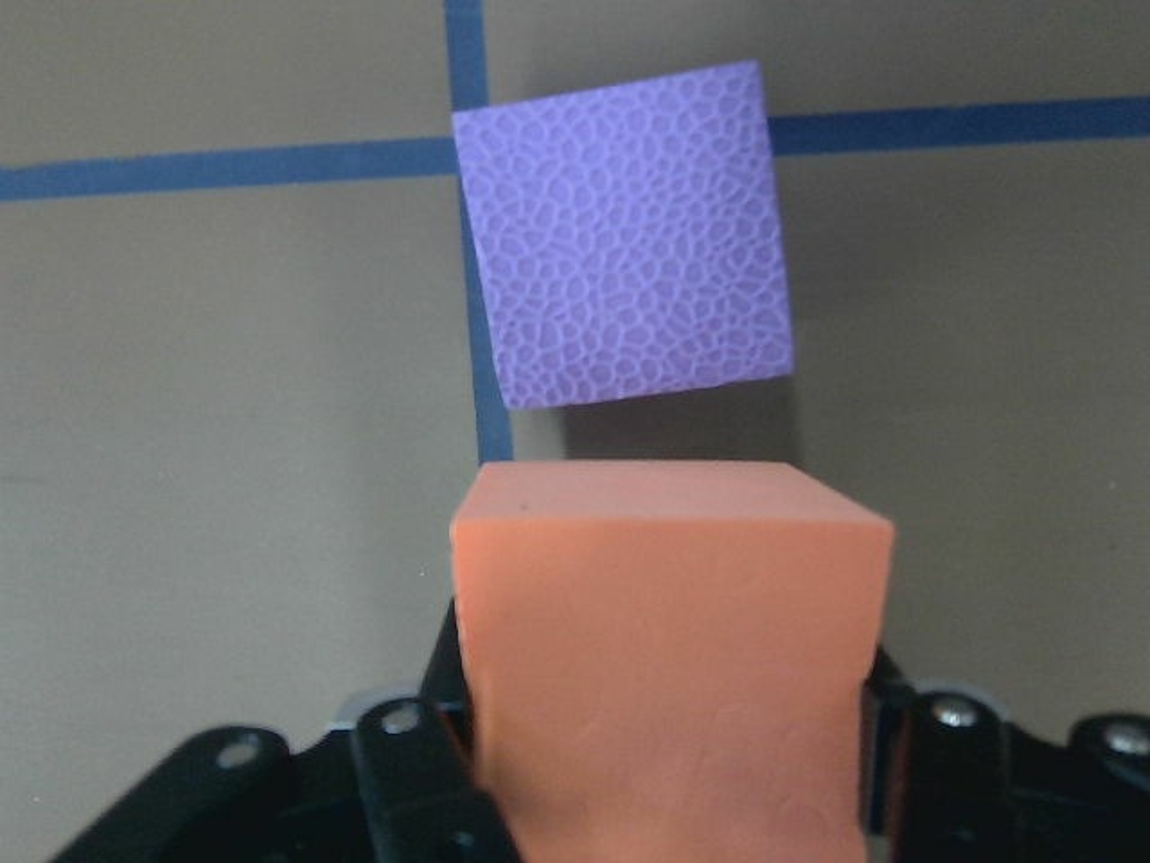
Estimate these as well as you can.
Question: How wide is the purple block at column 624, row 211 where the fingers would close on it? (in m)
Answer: Close to 0.05 metres.

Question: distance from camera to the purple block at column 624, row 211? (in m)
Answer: The camera is 0.15 metres from the purple block at column 624, row 211.

